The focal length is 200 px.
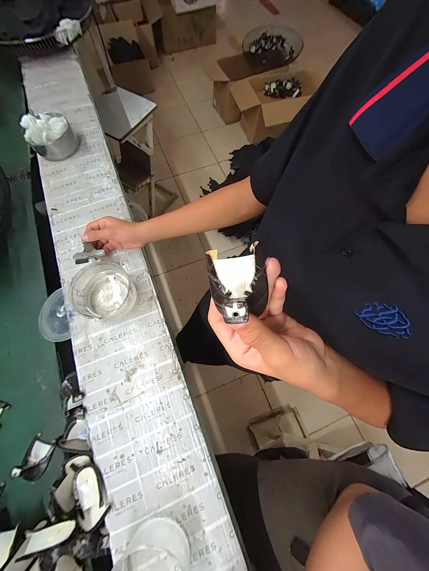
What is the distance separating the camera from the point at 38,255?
1.644 ft

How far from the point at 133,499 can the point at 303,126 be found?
632 millimetres

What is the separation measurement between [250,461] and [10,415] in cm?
59.5

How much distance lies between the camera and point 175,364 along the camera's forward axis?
1.343 feet

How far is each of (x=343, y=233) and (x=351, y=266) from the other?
0.035 m

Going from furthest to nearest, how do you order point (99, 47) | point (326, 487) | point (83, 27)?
point (99, 47)
point (83, 27)
point (326, 487)

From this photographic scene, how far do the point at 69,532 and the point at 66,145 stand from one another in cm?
84.6

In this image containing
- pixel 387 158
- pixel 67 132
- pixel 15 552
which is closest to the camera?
pixel 387 158

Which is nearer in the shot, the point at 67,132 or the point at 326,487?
the point at 326,487

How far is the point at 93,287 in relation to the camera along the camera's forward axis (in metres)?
0.446

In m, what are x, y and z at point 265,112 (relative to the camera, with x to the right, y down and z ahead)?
(0.400, -1.356, 1.536)

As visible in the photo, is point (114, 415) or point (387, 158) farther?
point (114, 415)

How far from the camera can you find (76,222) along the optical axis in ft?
1.671

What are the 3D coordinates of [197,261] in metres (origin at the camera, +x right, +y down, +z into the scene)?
(-0.121, -0.176, 1.428)

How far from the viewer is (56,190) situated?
21.44 inches

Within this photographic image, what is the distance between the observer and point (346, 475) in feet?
1.504

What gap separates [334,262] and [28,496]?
63.5 cm

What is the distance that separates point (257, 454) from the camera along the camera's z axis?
79.7 centimetres

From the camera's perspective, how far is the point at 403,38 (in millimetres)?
155

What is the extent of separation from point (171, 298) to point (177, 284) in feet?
0.346

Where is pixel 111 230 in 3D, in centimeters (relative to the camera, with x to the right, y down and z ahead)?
(-22.5, -12.1, 42.9)

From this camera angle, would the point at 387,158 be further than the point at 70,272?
No

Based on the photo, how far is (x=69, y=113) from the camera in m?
0.632
